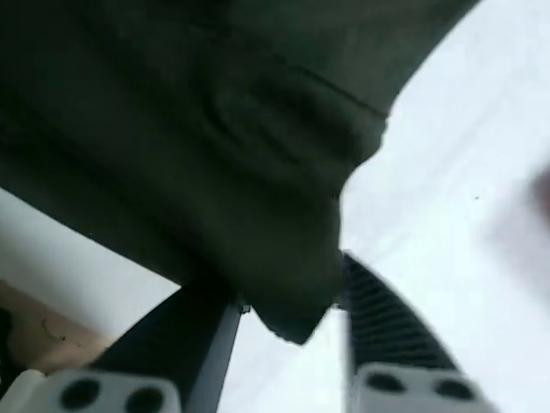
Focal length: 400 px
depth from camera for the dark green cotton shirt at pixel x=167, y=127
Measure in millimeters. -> I'd say 119 millimeters.
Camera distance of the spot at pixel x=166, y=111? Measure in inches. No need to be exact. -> Roughly 5 inches from the viewpoint.
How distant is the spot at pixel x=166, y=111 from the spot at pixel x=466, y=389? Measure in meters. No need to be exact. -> Roughly 0.10 meters in a straight line.
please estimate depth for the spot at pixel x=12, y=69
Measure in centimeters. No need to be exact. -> 11 centimeters or so.
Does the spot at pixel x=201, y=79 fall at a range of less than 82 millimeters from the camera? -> no
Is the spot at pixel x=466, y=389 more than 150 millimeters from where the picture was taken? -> no
